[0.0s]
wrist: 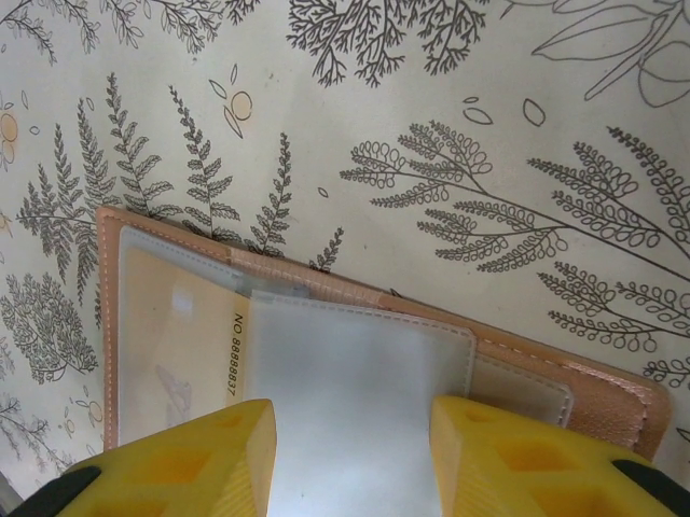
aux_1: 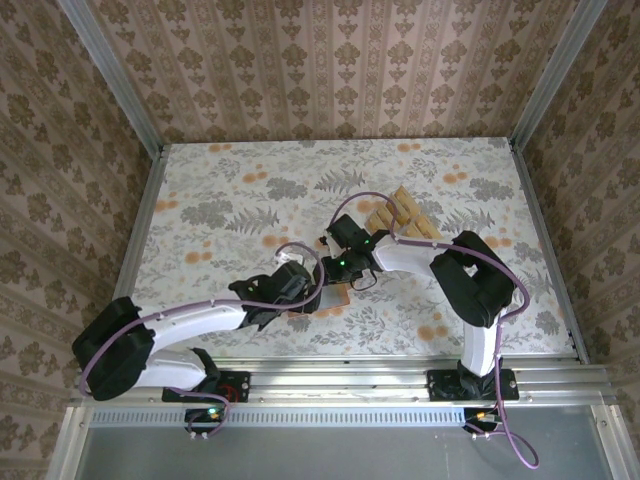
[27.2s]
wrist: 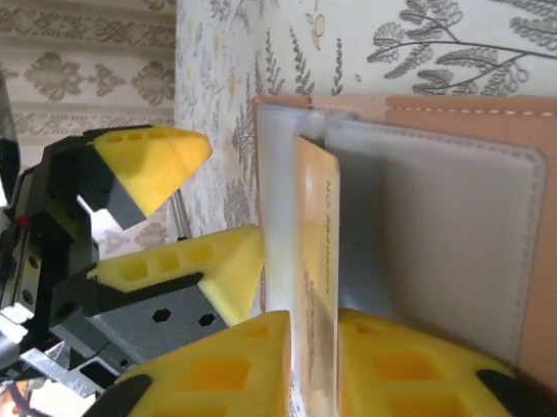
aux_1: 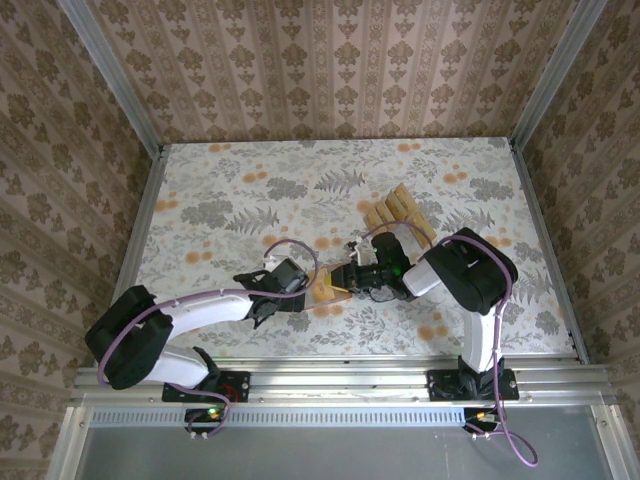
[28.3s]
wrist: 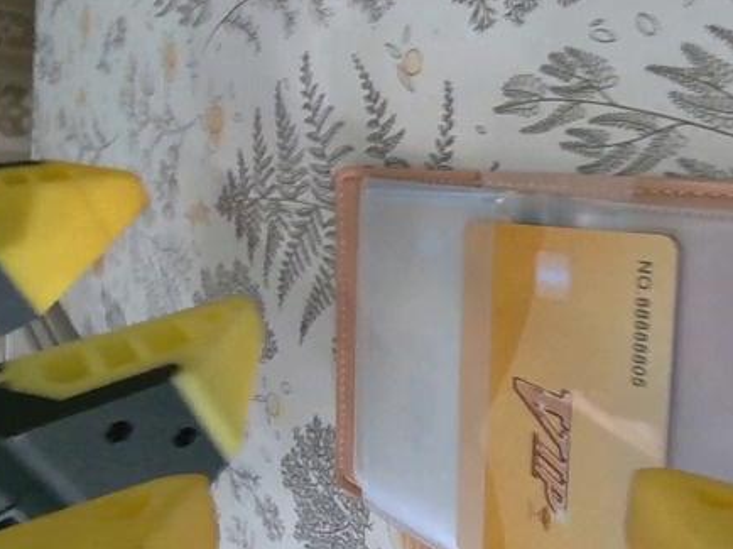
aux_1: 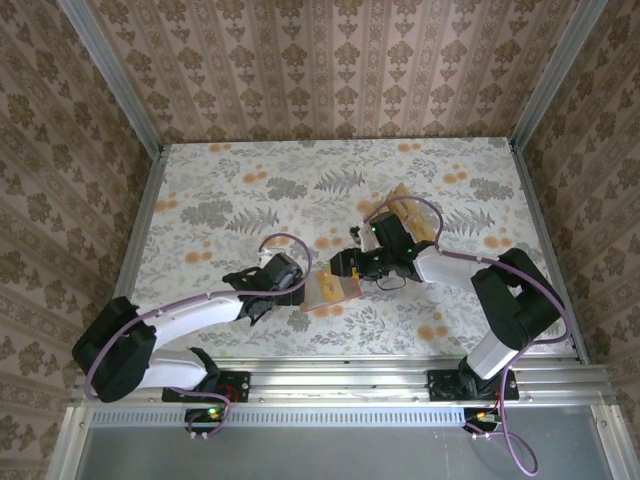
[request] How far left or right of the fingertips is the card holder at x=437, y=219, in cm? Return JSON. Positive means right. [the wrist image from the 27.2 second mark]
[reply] {"right_cm": 2.7}
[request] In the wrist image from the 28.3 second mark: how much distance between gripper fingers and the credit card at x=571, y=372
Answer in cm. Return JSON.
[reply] {"value_cm": 6.3}
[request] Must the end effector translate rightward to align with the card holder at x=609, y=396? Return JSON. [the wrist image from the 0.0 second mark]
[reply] {"value": true}
